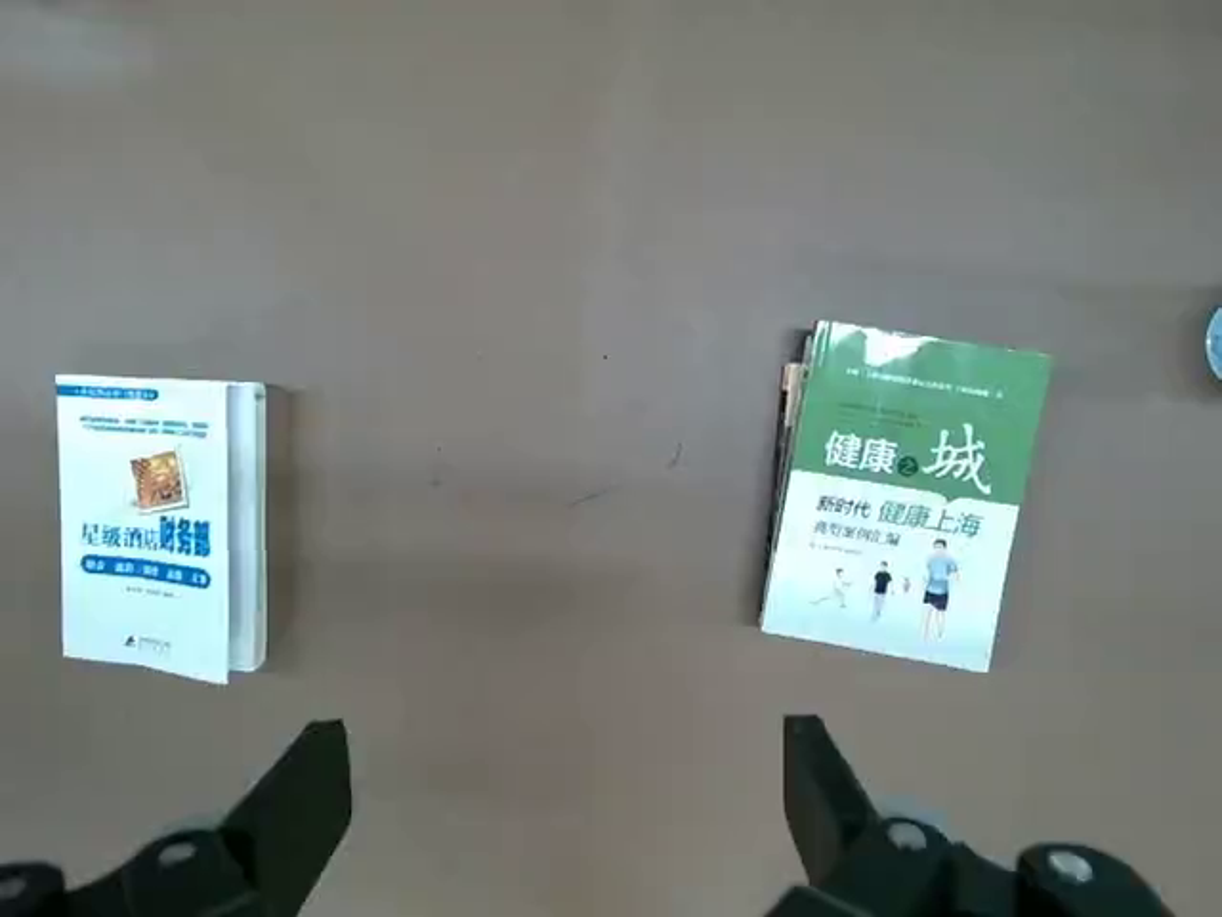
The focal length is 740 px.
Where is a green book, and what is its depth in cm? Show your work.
Pixel: (902, 491)
Opposite edges: (864, 650), (923, 336)
Apparent size = √((923 − 864)² + (650 − 336)²) = 319 px
Real size ≈ 24.4 cm
Depth = focal length × real size ÷ apparent size = 740 × 24.4 ÷ 319 = 56.6 cm
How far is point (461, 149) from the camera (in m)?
0.586
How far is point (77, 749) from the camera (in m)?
0.645
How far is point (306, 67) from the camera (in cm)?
58.7
